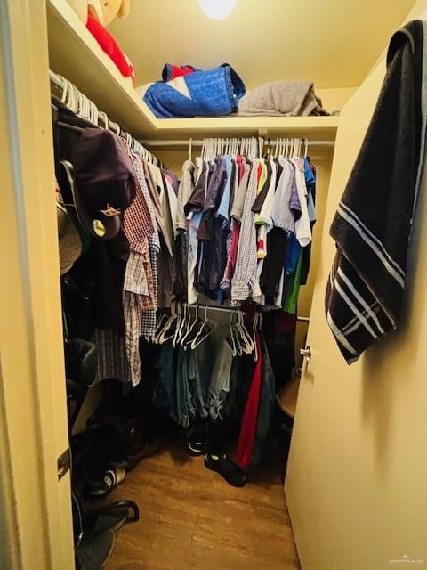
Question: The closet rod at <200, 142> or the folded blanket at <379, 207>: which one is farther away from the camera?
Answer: closet rod

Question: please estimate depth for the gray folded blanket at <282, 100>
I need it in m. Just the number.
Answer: 1.691

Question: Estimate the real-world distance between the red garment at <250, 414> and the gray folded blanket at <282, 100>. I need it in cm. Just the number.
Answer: 195.9

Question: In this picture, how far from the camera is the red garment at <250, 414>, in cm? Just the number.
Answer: 182.2

